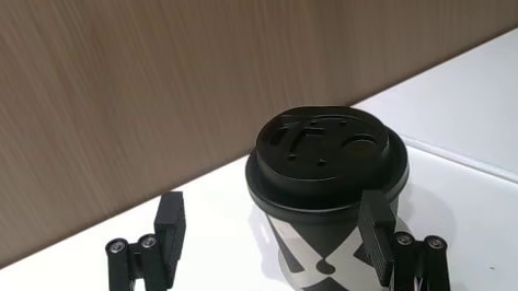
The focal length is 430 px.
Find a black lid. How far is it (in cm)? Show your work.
Position in the image: (315, 156)
Endpoints: (246, 169), (405, 150)
Span in pixels = √((405 - 246)² + (169 - 150)²) = 160 px
Physical span ≈ 8.1 cm
Distance from the camera = focal length × physical span / span in pixels = 430 × 8.1 / 160 = 21.8 cm
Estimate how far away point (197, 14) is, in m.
0.352
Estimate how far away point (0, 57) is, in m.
0.298
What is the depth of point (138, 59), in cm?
34.4
